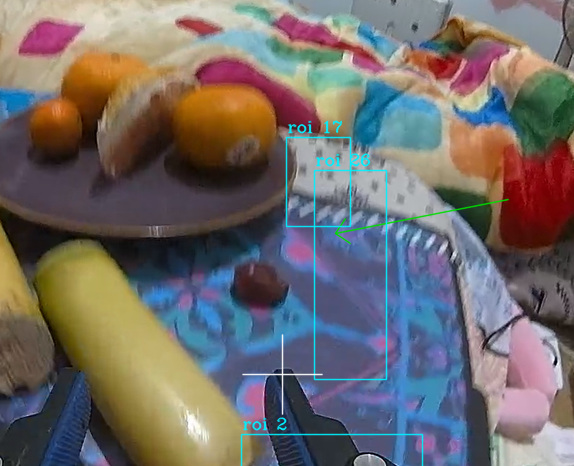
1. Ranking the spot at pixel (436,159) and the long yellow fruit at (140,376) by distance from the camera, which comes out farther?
the spot at pixel (436,159)
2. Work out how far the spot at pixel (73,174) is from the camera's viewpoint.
approximately 236 millimeters
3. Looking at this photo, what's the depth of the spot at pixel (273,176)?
approximately 260 millimeters
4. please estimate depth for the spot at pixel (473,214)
approximately 509 millimeters
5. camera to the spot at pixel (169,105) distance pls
approximately 250 millimeters
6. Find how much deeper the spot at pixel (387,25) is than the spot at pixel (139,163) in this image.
approximately 1289 millimeters
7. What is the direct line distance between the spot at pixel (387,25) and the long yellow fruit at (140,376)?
approximately 1717 millimeters
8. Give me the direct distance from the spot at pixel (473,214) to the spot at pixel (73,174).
approximately 447 millimeters
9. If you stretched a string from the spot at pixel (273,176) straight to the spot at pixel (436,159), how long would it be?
approximately 327 millimeters
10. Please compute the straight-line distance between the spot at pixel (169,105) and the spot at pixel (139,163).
approximately 40 millimeters
